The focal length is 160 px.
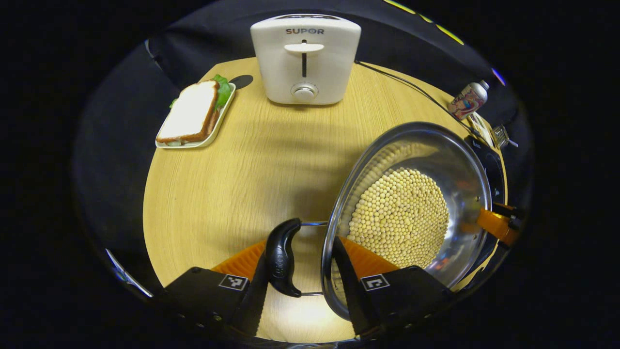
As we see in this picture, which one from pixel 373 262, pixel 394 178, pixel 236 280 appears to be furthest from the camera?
pixel 394 178

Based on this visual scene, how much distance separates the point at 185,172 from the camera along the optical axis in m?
0.172

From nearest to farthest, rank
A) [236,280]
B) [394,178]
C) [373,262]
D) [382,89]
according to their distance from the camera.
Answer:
1. [236,280]
2. [373,262]
3. [394,178]
4. [382,89]

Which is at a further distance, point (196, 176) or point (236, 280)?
point (196, 176)

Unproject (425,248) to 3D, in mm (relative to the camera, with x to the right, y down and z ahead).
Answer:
(169, 119, 154)

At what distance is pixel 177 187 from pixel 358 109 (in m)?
0.317

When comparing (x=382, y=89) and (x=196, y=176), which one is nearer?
(x=196, y=176)

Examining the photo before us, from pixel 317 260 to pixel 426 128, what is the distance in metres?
0.214

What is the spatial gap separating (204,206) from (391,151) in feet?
0.781

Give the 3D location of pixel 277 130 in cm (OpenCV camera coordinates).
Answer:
(-4.4, -7.2, 20.3)

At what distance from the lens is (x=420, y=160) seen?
17.6 cm

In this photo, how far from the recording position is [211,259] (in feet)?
0.464

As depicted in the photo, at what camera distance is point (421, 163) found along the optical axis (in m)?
0.179

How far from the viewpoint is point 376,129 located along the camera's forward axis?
21.6 centimetres

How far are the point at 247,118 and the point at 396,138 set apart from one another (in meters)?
0.204

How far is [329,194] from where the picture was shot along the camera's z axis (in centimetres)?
18.0

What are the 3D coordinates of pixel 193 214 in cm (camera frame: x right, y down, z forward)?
(-15.2, 5.8, 15.7)

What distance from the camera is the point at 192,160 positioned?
0.179 meters

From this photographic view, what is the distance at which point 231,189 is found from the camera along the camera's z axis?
17.3 centimetres

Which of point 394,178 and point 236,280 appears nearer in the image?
point 236,280

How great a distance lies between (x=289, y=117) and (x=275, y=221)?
0.164m

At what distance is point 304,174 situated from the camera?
0.186 m

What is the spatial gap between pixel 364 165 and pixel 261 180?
0.394 feet
